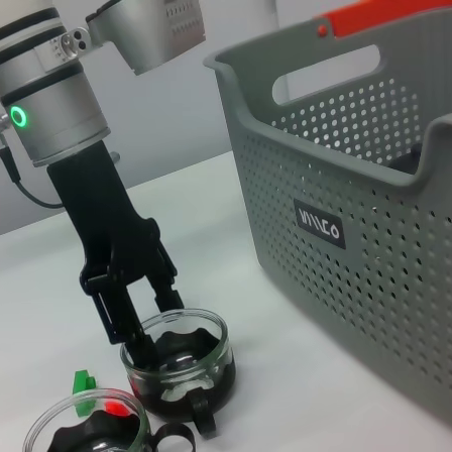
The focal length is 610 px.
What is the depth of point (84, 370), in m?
0.486
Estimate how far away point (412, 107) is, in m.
0.588
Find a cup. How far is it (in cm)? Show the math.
Position in the image: (187, 387)
Edge pixels: (158, 415), (200, 310)
Span in the image = sqrt((200 - 158)**2 + (415 - 310)**2) = 113 px
Actual span ~ 8.3 cm
Depth = focal length * actual span / span in the image = 610 * 8.3 / 113 = 44.8 cm
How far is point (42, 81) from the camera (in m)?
0.368
